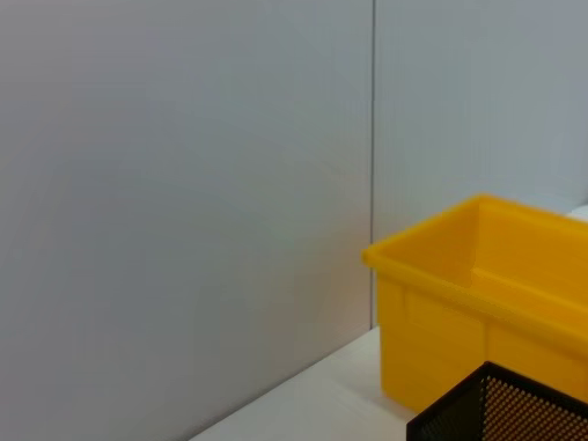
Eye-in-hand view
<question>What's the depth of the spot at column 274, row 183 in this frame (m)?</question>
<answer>About 0.485m.</answer>
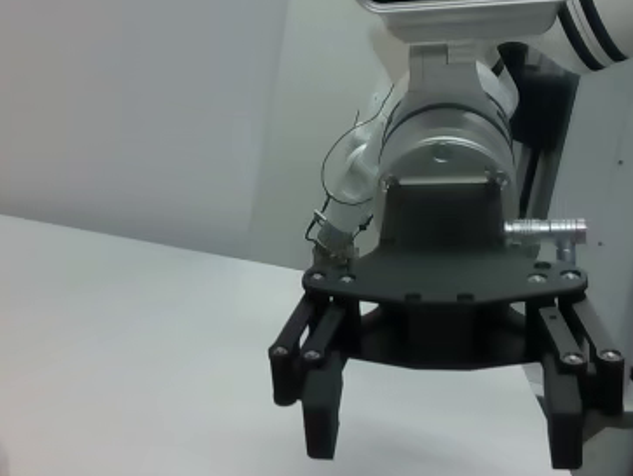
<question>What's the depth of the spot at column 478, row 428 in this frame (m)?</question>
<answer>About 0.588m.</answer>
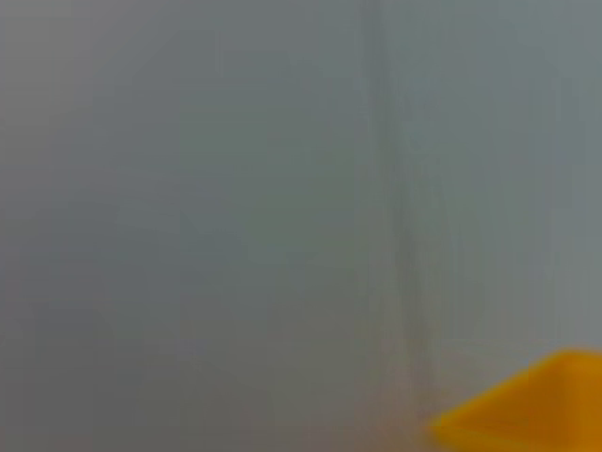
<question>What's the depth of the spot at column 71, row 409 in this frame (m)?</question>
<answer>About 0.337m.</answer>
